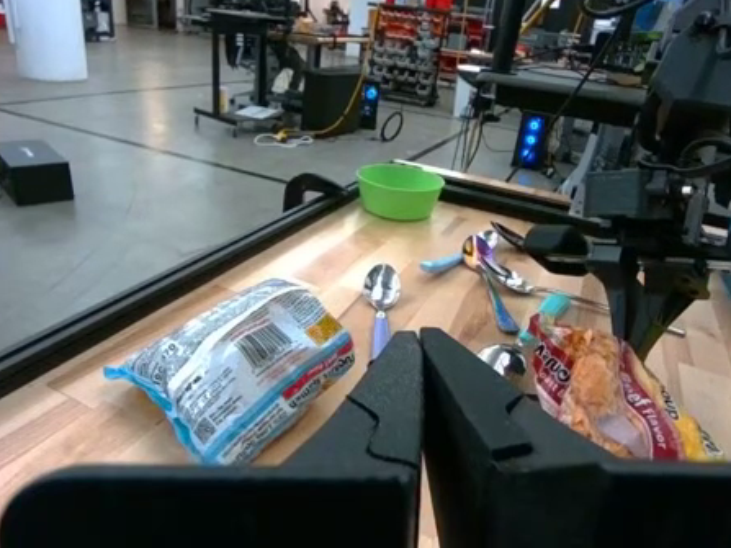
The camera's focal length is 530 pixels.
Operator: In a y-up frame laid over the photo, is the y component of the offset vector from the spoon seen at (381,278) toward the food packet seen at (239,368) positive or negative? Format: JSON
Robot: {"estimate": "negative"}
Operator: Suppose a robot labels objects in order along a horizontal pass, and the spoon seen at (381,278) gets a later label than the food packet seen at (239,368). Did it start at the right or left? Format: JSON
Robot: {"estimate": "left"}
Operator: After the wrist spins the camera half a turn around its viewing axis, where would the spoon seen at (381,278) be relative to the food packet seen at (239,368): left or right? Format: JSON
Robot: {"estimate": "left"}
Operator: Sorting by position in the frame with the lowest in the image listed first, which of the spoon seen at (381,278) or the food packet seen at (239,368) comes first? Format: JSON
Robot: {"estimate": "the food packet"}
